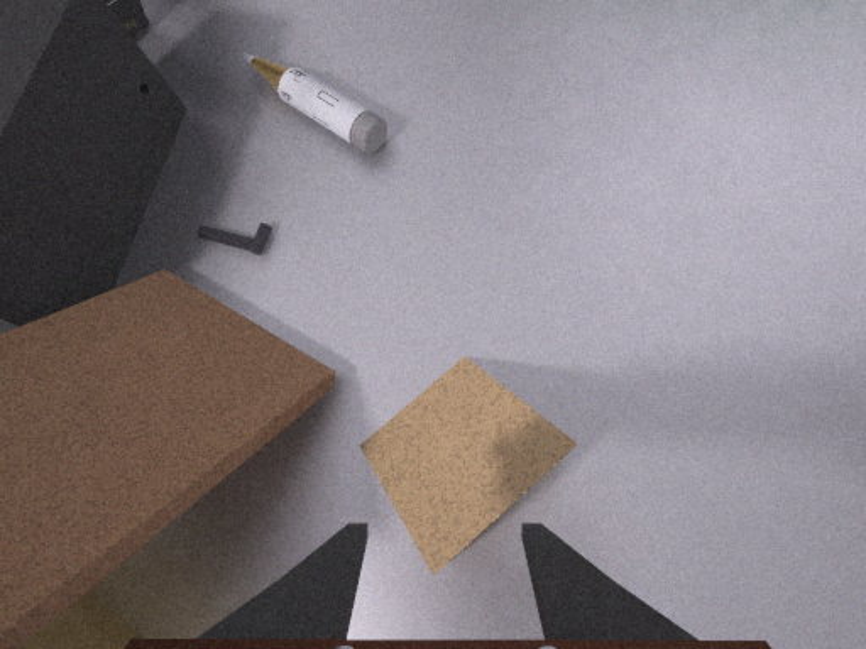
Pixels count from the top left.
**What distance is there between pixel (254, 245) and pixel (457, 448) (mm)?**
Roughly 146mm

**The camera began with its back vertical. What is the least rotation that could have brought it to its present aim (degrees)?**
Roughly 70 deg

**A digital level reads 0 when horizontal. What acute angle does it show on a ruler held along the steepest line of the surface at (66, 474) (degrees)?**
Roughly 41 deg

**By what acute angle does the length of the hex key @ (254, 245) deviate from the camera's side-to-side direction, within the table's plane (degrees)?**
Roughly 18 deg

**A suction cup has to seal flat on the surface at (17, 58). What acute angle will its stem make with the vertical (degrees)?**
Roughly 0 deg

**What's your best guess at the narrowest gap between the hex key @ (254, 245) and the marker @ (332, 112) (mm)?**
Roughly 59mm

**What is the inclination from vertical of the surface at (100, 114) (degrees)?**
Roughly 0 deg

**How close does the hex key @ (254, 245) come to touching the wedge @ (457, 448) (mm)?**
Roughly 107mm

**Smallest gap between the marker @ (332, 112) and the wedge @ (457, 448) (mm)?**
Roughly 118mm

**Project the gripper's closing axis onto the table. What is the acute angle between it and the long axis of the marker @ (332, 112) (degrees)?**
Roughly 39 deg

